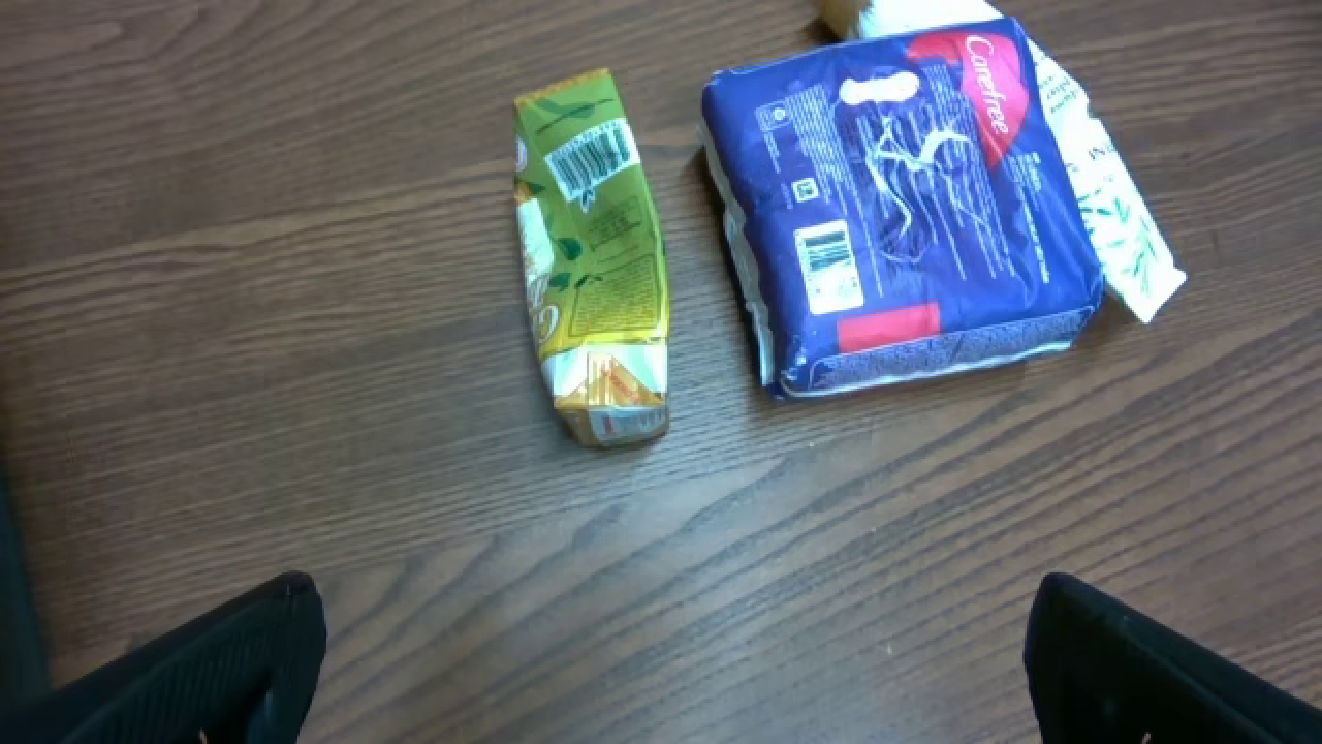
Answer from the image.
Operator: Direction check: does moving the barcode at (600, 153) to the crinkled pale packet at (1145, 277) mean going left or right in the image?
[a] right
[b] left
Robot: a
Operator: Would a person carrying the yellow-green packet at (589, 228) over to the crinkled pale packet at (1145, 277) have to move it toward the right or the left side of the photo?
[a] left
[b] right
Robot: b
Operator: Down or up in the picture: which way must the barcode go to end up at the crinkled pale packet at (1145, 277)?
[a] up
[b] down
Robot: b
